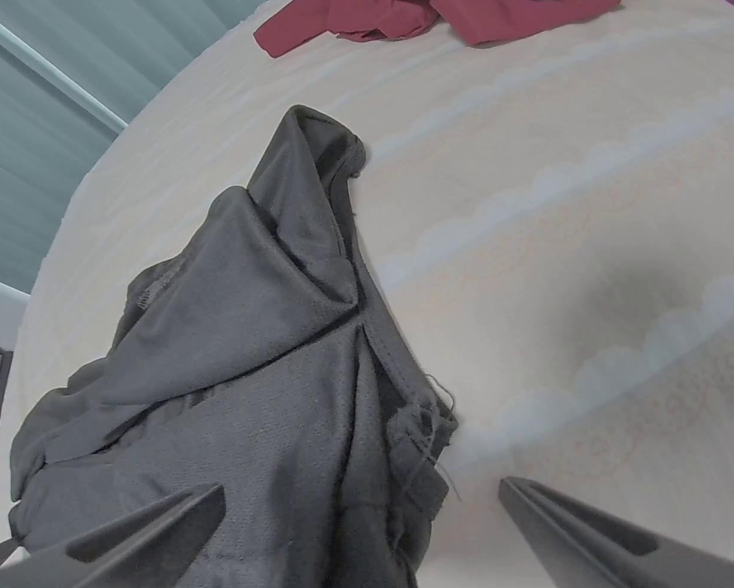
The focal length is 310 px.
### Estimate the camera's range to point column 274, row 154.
Approx. 6.1 in

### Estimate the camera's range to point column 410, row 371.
Approx. 4.3 in

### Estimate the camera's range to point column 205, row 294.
Approx. 5.7 in

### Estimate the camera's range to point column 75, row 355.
Approx. 10.4 in

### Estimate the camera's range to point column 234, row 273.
Approx. 5.6 in

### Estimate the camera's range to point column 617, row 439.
Approx. 2.9 in

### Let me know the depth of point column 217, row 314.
Approx. 5.5 in

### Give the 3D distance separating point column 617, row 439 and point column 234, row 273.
Approx. 6.6 in

